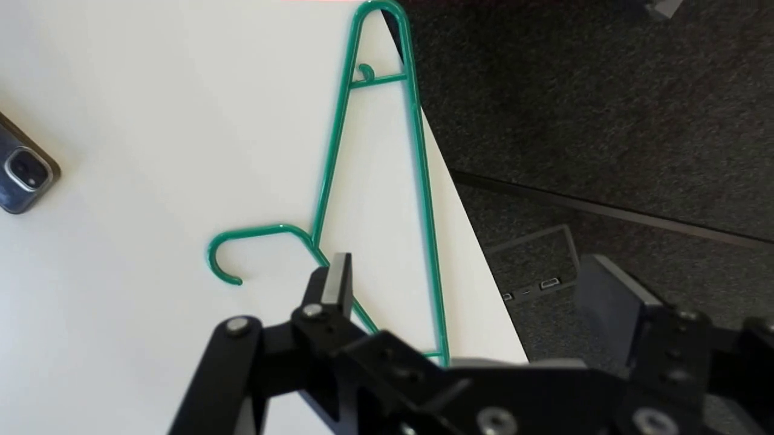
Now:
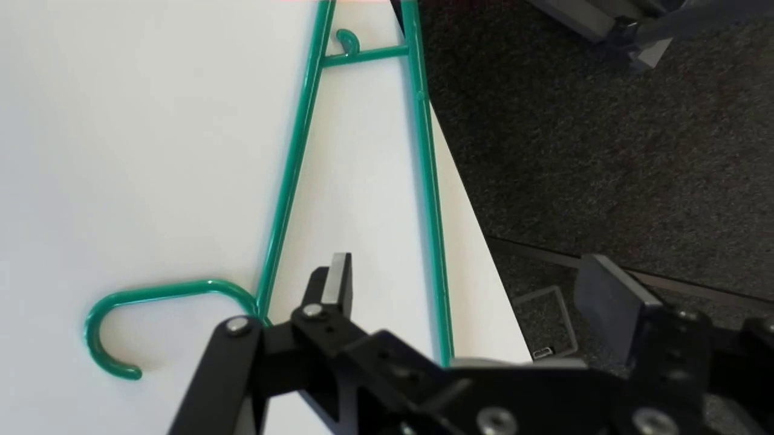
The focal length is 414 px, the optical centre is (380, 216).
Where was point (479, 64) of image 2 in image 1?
[499, 17]
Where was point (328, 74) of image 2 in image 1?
[354, 92]
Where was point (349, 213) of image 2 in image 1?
[370, 182]
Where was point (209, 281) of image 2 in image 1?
[281, 225]
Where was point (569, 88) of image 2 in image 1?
[587, 38]
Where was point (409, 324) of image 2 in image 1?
[410, 254]
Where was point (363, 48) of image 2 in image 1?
[376, 76]
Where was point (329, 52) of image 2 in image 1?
[355, 78]
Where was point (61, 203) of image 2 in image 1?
[191, 176]
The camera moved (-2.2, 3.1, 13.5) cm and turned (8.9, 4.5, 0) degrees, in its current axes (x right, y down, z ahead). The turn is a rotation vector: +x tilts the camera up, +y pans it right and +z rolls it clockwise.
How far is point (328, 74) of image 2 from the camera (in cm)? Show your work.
In image 1: (354, 92)
Lens distortion: small
With the camera's turn undone = (354, 92) rotated by (-8.9, -4.5, 0) degrees = (322, 159)
Disparity in y = 159 - 74 = 85 px
Pixels from centre = 159 - 216 = -57 px
Depth = (focal length * move down - pixels from centre * move ahead) / disparity = (414 * 3.1 - (-57) * 13.5) / 85 = (1283.4 - (-769.5)) / 85 = 2052.9 / 85 = 24.2 cm
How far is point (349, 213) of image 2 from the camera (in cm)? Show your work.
In image 1: (370, 182)
Lens distortion: small
With the camera's turn undone = (370, 182) rotated by (-8.9, -4.5, 0) degrees = (337, 246)
Disparity in y = 246 - 213 = 33 px
Pixels from centre = 246 - 216 = 30 px
Depth = (focal length * move down - pixels from centre * move ahead) / disparity = (414 * 3.1 - 30 * 13.5) / 33 = (1283.4 - 405) / 33 = 878.4 / 33 = 26.6 cm
